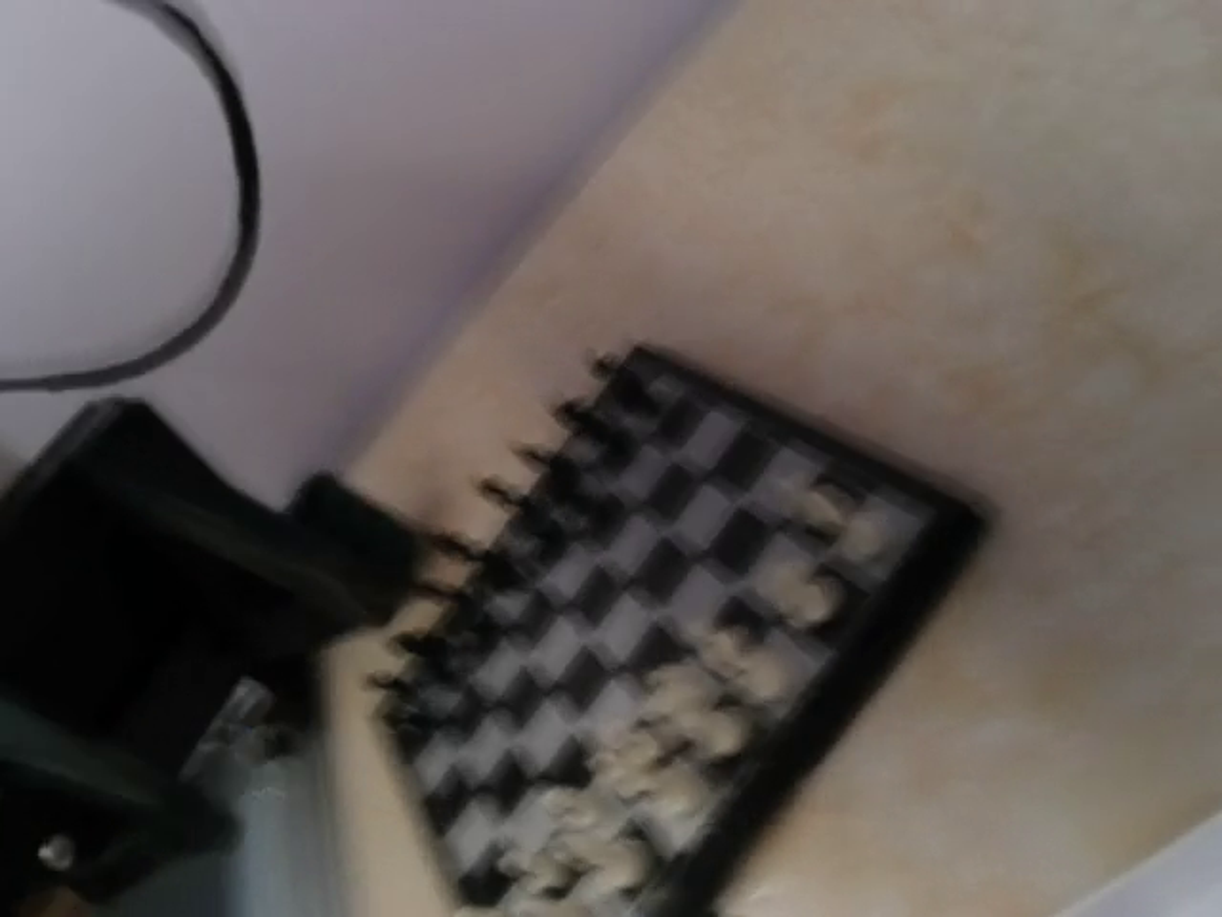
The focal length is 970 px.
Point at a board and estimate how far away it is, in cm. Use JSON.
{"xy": [715, 572], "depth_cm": 41.9}
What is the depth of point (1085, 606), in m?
0.297
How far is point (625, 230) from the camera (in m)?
0.716
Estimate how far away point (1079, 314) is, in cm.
35.9
